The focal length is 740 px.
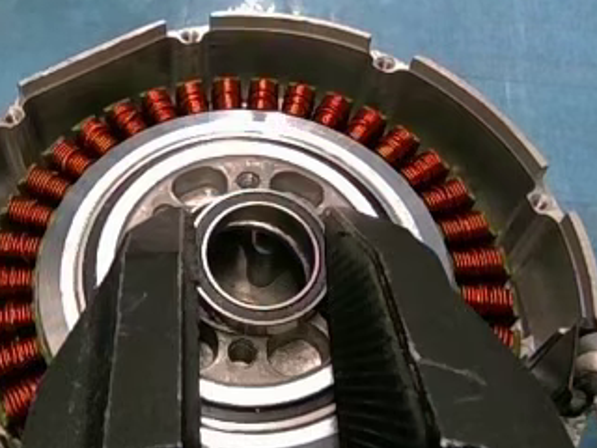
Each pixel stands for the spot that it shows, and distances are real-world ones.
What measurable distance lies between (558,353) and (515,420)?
0.140 feet

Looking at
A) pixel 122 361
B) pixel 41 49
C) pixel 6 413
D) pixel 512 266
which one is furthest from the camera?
pixel 41 49

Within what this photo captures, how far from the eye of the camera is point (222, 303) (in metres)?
0.095

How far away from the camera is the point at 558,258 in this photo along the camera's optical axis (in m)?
0.114

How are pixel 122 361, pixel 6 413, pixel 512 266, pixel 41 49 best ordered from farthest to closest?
1. pixel 41 49
2. pixel 512 266
3. pixel 6 413
4. pixel 122 361

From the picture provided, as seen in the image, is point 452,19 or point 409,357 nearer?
point 409,357

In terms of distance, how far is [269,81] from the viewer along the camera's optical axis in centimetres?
12.9

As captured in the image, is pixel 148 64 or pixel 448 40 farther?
pixel 448 40

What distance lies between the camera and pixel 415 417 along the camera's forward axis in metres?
0.067

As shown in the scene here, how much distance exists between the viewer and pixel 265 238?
0.103m

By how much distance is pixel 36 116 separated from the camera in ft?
0.376

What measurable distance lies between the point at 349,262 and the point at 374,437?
0.069ft

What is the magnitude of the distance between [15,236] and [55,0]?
0.092 metres

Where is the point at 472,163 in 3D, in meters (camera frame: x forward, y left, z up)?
(0.125, -0.028, 0.010)

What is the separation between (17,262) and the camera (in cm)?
10.6

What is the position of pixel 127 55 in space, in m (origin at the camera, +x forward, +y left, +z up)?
(0.120, 0.028, 0.028)

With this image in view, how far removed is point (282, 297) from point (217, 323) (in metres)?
0.011

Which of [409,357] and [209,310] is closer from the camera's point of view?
[409,357]

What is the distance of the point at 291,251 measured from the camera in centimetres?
10.2

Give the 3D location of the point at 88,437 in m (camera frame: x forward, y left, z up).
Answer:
(0.061, 0.018, -0.018)

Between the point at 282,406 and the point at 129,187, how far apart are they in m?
0.038

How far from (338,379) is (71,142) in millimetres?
59

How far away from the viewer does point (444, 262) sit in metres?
0.114
